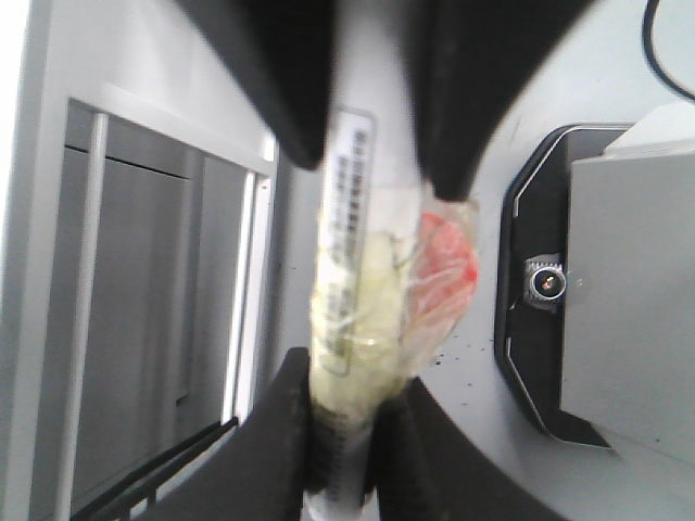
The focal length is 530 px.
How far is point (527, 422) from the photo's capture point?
0.950 meters

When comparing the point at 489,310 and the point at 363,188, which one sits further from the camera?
the point at 489,310

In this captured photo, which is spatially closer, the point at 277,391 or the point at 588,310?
the point at 277,391

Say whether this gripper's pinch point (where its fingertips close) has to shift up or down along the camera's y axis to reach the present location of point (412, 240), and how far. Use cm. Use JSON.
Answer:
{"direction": "up", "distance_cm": 3.3}

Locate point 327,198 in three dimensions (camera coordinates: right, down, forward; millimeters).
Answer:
(-3, -6, 75)

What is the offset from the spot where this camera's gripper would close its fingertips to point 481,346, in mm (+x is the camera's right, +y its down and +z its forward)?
(241, 162, 851)

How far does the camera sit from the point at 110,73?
1.209 ft

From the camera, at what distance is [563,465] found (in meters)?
0.936

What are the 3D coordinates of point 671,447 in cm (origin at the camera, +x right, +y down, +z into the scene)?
(32.0, 20.7, 53.4)

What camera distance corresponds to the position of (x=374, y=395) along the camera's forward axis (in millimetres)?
85

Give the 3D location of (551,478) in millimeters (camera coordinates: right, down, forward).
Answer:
(353, 417, 940)

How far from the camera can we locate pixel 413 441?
0.078 metres

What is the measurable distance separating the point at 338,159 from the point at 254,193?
57.5 centimetres

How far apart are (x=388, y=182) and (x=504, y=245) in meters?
0.891

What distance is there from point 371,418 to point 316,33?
0.059 meters

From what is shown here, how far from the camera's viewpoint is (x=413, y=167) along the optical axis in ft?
0.238

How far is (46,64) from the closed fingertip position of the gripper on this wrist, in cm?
25.2

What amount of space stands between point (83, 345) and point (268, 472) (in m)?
0.346

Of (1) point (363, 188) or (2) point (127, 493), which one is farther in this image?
(2) point (127, 493)

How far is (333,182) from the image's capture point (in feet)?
0.242

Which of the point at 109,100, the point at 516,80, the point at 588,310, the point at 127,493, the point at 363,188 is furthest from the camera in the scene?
the point at 588,310

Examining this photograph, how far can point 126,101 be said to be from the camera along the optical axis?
38.2 centimetres

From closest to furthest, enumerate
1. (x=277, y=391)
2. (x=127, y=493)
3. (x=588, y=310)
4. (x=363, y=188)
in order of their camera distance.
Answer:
1. (x=363, y=188)
2. (x=277, y=391)
3. (x=127, y=493)
4. (x=588, y=310)

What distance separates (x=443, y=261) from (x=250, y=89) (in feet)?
0.154

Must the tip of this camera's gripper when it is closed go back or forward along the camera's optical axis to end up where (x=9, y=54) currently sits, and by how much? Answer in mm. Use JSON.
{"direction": "forward", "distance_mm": 134}

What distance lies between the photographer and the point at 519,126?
970 millimetres

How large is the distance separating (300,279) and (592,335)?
1.809 feet
